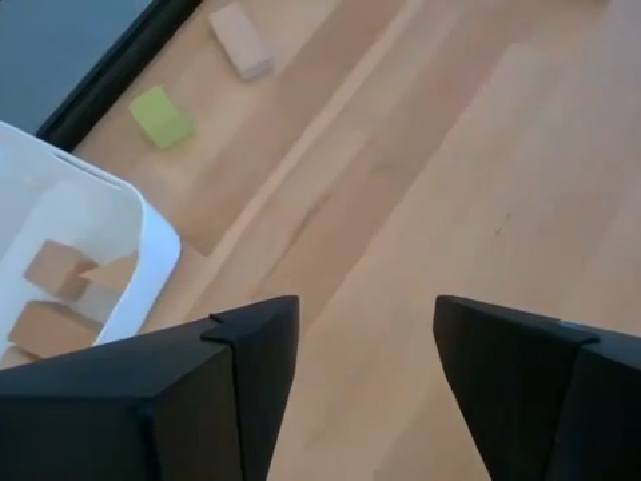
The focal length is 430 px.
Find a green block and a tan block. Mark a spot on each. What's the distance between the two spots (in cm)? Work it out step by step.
Green block: at (166, 124), depth ≈ 32.7 cm
Tan block: at (59, 266), depth ≈ 29.5 cm
Offset across the image ≈ 12.3 cm
Depth offset = 32.7 - 29.5 = 3.2 cm
Distance = √(offset across the image² + depth offset²) = √(12.3² + 3.2²) = 12.7 cm
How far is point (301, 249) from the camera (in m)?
0.33
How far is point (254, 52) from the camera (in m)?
0.35
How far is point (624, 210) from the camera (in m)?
0.32
